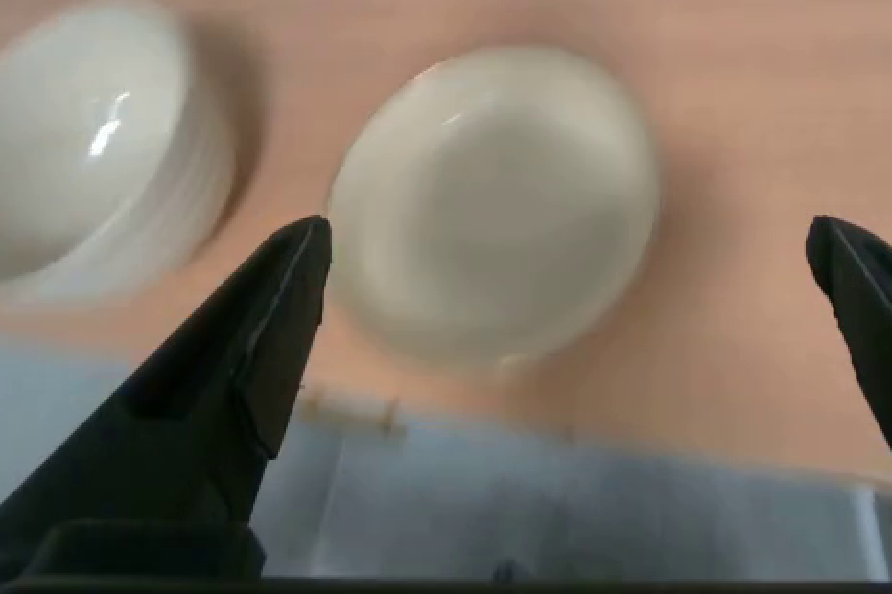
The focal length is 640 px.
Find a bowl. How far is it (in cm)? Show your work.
Position in the image: (497, 190)
Opposite edges: (328, 208), (657, 208)
Size in the image = 657 - 328 = 329 px
Actual size ≈ 14.3 cm
Distance from the camera = focal length * actual size / size in the image = 640 * 14.3 / 329 = 27.8 cm
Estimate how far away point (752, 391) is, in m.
0.22
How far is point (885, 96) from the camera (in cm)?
25.2
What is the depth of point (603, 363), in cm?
23.4
